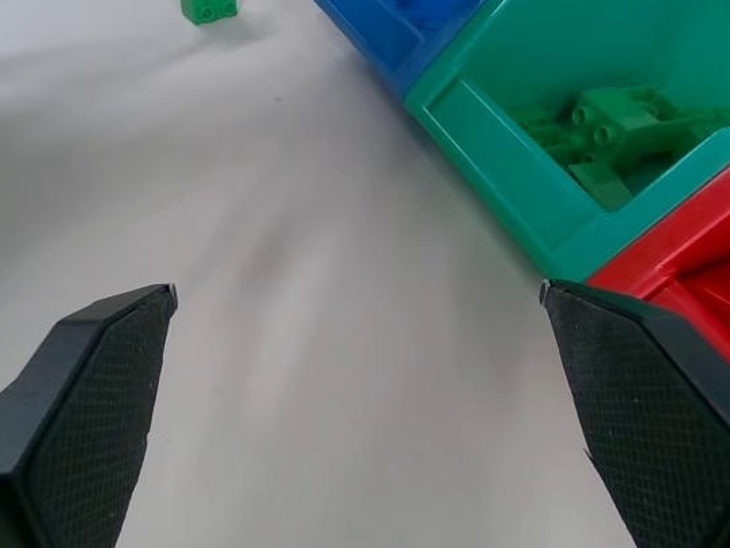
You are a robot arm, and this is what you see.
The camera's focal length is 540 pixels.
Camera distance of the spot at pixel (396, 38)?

Approximately 0.262 metres

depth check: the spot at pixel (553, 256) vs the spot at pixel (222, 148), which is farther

The spot at pixel (222, 148)

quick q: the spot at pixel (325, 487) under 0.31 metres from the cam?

Yes

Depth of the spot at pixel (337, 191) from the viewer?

Approximately 0.248 metres

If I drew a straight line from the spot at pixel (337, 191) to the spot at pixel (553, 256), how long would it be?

Approximately 0.100 metres

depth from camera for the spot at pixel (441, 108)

Approximately 0.240 metres

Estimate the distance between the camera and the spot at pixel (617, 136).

Approximately 0.247 metres

